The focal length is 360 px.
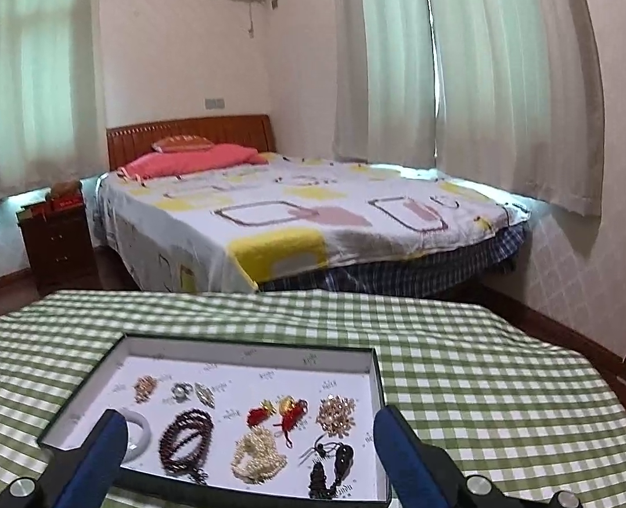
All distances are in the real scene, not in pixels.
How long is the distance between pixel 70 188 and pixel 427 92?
7.080ft

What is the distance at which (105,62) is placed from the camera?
2.00 m

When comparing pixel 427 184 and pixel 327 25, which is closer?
pixel 427 184

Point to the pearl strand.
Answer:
(258,457)

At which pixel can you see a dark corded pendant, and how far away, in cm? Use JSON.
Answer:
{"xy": [344, 458], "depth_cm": 27.4}

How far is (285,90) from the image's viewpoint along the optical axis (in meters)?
2.71

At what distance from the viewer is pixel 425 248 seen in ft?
3.25

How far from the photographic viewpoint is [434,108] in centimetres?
172.9

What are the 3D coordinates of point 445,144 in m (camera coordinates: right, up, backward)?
(0.692, 0.583, -1.699)

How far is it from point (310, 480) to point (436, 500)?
0.775ft

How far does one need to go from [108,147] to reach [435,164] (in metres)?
2.09

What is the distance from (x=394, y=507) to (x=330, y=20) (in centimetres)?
267.8

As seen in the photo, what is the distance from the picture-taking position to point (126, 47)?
6.798 ft

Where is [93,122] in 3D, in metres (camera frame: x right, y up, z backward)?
(-1.402, 0.966, -1.965)

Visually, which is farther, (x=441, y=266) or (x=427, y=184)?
(x=427, y=184)

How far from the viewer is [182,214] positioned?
2.930 feet

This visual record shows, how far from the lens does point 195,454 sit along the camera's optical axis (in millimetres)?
275

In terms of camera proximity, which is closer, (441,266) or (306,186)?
(441,266)

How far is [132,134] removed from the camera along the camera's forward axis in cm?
222.9
